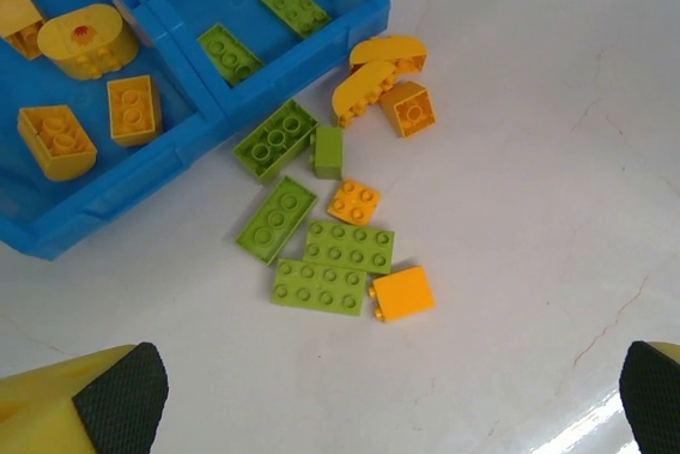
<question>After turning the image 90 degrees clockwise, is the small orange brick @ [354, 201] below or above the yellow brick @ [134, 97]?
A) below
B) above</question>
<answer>A) below</answer>
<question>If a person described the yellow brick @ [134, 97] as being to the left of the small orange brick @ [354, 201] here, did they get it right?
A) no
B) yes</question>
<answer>B) yes</answer>
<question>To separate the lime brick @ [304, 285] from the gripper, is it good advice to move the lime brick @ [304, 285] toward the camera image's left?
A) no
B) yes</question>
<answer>B) yes</answer>
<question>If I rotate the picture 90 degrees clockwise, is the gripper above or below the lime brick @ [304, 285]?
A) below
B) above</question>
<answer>A) below</answer>
